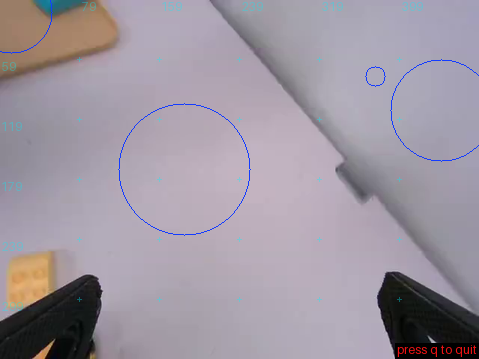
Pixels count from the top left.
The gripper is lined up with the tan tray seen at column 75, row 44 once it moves 22.3 centimetres to the left and 7.0 centimetres up.
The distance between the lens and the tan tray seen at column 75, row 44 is 38.8 centimetres.
